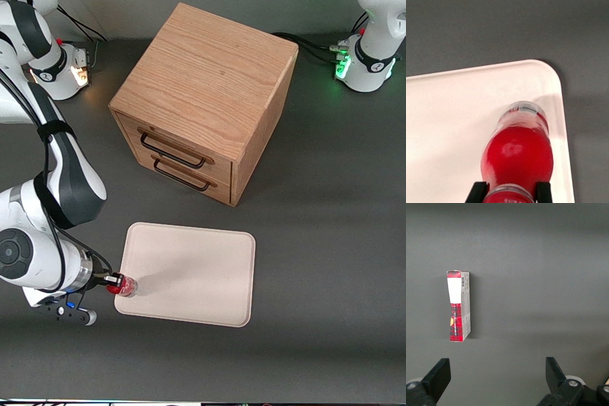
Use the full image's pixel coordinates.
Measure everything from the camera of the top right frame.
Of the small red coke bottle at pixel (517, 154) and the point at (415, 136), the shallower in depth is the small red coke bottle at pixel (517, 154).
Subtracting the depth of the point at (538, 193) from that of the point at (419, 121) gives 0.222 m.
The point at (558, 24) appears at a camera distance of 0.307 m.
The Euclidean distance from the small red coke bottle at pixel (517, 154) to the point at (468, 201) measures 0.048 m.
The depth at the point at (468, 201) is 0.128 m.
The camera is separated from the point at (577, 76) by 0.315 m.
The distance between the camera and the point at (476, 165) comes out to 0.354 m.
